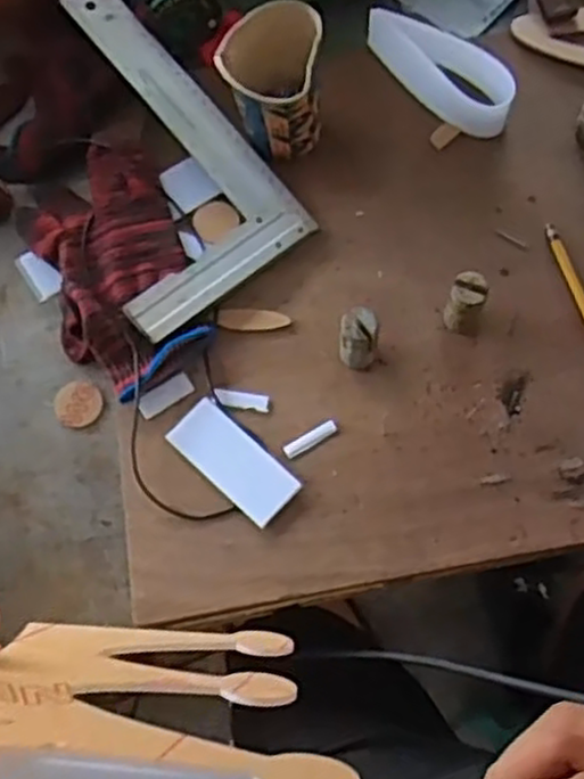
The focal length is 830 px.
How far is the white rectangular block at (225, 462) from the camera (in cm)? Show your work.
Opposite edges: (183, 416), (283, 508)
Real size ≈ 9.1 cm
Size in the image = √((283 - 183)² + (508 - 416)²) = 136 px
Distance from the camera = focal length · real size / size in the image = 830 · 9.1 / 136 = 55.5 cm
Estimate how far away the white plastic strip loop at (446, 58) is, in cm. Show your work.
Opposite edges: (368, 28), (509, 113)
Real size ≈ 12.9 cm
Size in the image = √((509 - 368)² + (113 - 28)²) = 165 px
Distance from the camera = focal length · real size / size in the image = 830 · 12.9 / 165 = 64.9 cm
